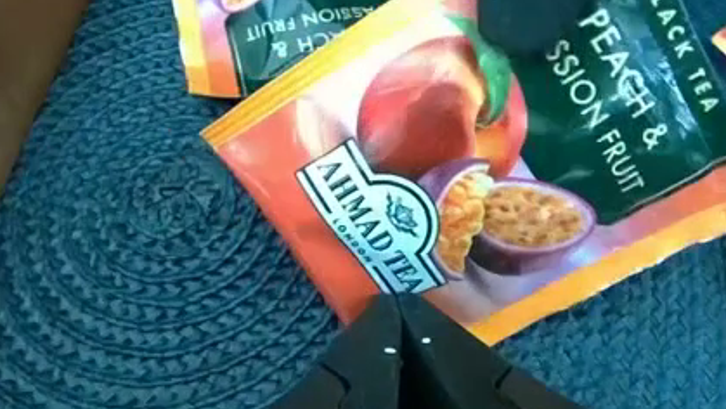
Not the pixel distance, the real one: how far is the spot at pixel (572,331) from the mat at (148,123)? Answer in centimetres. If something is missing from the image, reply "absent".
Approx. 9.3 centimetres
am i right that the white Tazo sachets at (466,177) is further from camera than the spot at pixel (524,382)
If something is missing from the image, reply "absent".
absent
